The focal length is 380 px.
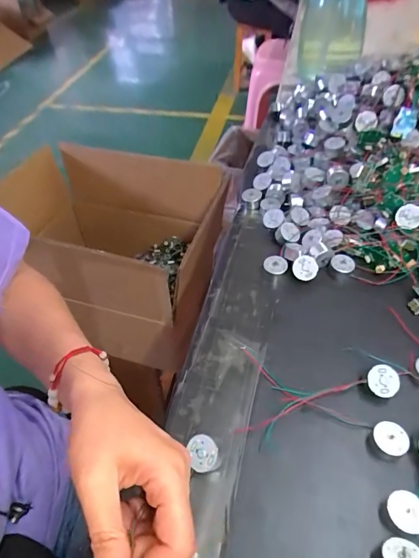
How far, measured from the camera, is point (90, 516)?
20.4 centimetres

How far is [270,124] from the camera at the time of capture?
0.651m

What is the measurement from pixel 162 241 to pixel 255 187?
0.428 metres

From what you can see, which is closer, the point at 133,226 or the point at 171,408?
the point at 171,408

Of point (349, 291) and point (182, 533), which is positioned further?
point (349, 291)

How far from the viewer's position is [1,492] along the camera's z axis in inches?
12.03

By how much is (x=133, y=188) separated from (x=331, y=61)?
0.505m

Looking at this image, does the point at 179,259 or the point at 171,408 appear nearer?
the point at 171,408

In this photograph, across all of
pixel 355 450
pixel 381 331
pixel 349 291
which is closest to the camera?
pixel 355 450

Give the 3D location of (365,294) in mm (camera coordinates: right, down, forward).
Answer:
(151, 15, 373)

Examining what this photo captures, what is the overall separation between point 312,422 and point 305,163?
330mm

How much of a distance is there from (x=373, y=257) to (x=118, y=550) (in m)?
0.325

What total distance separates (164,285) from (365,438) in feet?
1.137

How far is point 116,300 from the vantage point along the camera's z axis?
2.066ft

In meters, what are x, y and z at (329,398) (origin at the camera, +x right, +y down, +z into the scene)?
(0.093, 0.093, 0.298)

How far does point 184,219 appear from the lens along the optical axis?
83.4cm

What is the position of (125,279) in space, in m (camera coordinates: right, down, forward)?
(-0.127, 0.000, 0.584)

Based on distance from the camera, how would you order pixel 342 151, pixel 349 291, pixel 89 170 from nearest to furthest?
pixel 349 291 < pixel 342 151 < pixel 89 170

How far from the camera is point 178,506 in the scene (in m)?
0.202

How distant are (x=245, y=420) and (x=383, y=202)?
268mm

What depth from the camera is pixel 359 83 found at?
49.0 centimetres

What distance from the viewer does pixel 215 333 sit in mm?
350

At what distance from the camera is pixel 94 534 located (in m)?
0.201
